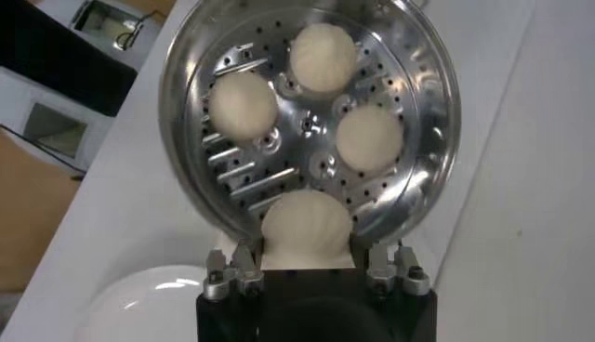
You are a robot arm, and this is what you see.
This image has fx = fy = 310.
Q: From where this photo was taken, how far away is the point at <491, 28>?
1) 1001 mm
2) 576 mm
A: 2
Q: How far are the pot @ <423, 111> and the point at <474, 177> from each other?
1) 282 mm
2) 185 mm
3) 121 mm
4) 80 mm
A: 1
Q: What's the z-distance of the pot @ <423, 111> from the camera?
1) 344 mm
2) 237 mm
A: 1
